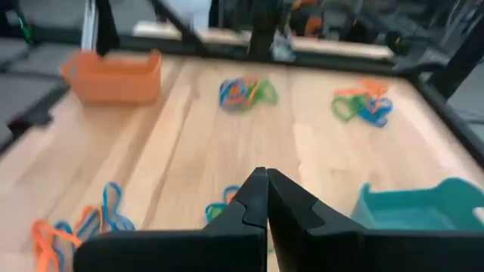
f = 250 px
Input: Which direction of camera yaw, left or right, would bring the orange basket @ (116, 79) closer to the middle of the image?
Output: Left
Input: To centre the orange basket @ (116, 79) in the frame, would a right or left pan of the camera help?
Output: Left
